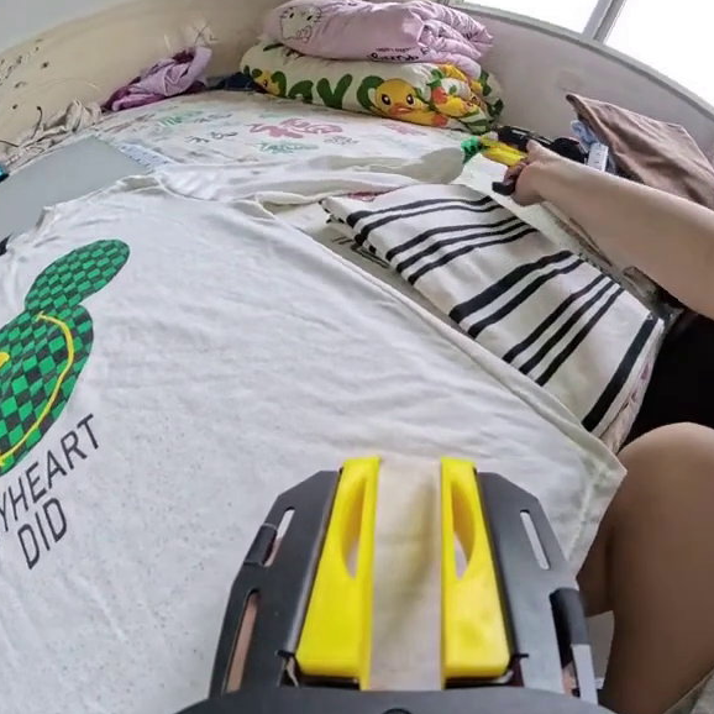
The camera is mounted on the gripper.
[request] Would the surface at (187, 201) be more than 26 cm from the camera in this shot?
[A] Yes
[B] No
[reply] A
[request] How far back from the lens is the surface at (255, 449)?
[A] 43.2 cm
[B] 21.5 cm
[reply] B
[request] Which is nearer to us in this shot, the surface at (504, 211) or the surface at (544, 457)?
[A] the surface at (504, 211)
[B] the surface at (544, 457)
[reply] B
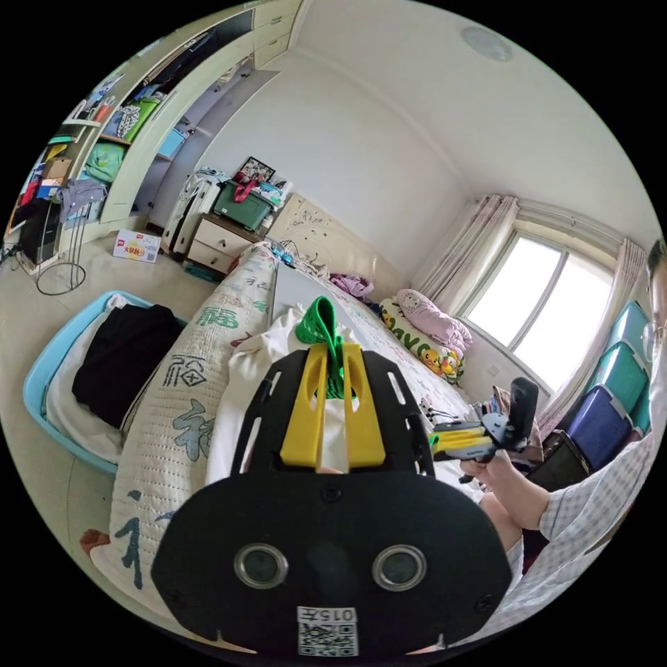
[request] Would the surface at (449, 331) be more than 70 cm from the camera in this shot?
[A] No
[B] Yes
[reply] B
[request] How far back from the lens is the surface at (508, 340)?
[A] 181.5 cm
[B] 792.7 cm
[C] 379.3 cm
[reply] A
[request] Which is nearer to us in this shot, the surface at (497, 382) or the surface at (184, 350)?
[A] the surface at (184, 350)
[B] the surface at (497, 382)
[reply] A
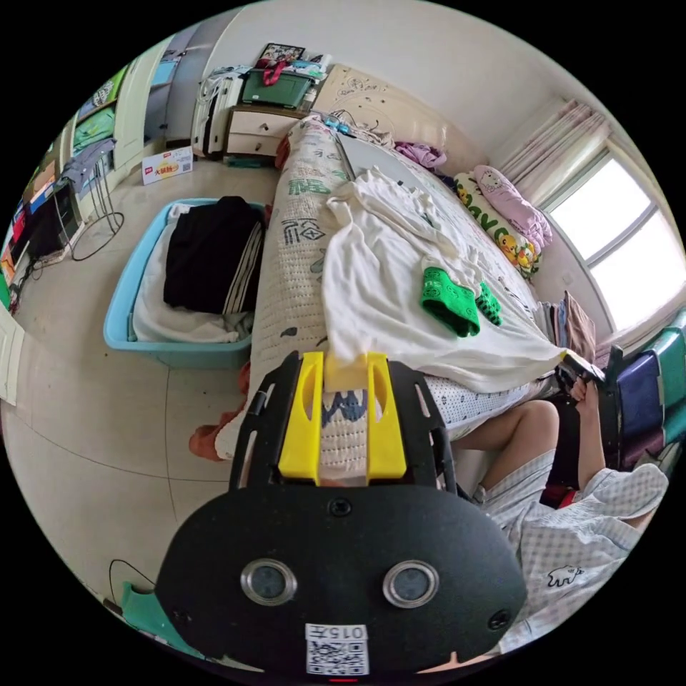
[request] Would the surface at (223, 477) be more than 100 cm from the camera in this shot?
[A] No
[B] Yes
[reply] A
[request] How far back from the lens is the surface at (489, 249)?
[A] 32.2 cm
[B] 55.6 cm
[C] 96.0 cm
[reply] C
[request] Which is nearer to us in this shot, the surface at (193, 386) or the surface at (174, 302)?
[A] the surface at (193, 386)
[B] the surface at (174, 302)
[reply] B
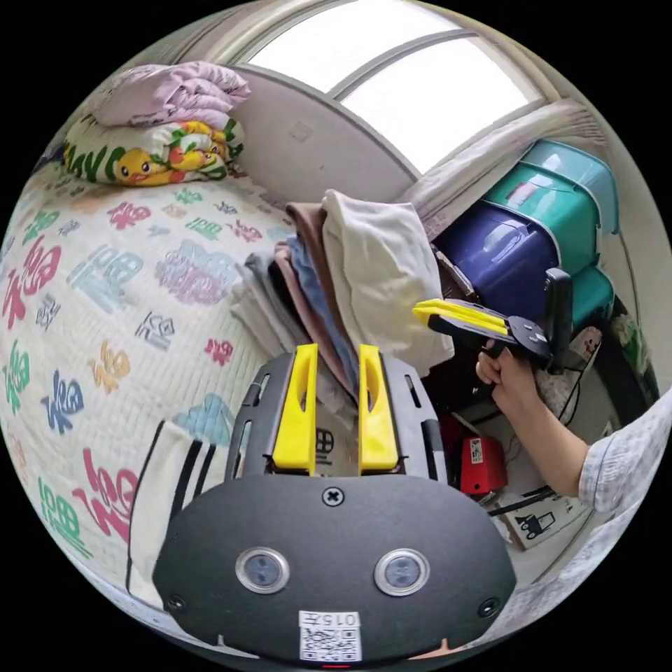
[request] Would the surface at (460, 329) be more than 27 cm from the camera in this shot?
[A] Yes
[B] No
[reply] B
